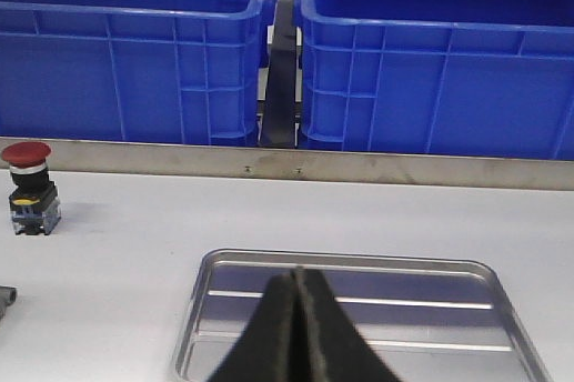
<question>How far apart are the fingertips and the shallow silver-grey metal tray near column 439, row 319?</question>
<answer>12.3 in</answer>
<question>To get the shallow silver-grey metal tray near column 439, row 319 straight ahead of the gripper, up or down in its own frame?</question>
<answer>down</answer>
